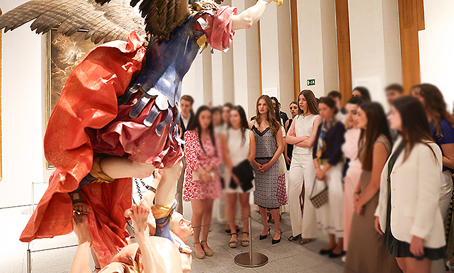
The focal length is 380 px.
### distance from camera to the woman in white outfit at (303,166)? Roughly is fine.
4.9 meters

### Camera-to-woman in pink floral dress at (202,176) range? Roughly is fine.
4.2 meters

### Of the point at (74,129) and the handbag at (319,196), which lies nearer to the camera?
the handbag at (319,196)

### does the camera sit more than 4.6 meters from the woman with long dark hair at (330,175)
no

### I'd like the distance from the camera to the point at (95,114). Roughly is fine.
5.5 meters

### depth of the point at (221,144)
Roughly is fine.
4.0 meters

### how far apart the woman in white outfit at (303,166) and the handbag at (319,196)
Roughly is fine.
1.4 meters

